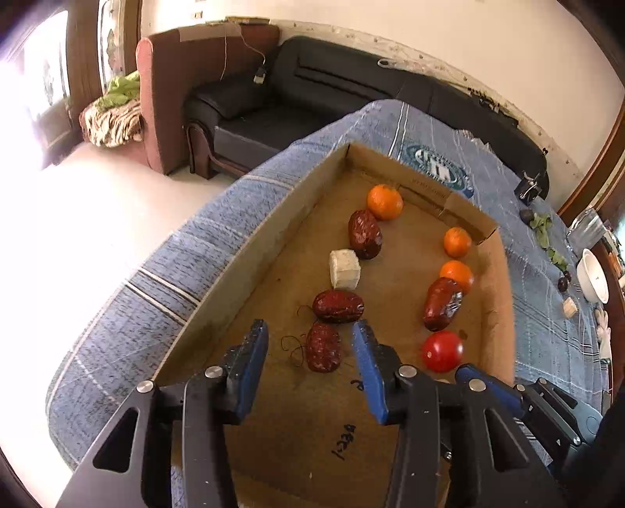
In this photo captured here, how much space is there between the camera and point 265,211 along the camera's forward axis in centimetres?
19.0

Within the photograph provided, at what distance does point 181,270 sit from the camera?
0.147 meters

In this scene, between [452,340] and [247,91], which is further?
[247,91]

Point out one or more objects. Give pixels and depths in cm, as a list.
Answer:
- small dark-red date (322, 347): 12.7 cm
- blue checked cloth (129, 285): 13.3 cm
- shallow brown cardboard tray (250, 242): 13.6 cm

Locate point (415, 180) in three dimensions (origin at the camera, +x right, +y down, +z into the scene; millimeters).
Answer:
(114, -89, 233)

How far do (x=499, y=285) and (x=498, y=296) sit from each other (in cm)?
1.3

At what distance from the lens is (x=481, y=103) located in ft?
2.782

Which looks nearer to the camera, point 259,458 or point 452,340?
point 259,458

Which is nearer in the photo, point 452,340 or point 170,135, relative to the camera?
point 452,340

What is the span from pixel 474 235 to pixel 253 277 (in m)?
0.250

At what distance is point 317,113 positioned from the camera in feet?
3.894

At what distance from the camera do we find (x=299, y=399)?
0.121m

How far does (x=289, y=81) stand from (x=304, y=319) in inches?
58.95

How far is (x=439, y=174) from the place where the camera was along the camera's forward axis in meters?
0.326

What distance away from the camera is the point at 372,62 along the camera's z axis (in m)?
0.936

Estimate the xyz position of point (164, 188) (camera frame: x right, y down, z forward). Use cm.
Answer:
(-88.7, -44.9, 120.4)

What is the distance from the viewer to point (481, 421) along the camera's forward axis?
0.047 m

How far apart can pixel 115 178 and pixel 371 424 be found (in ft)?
6.201
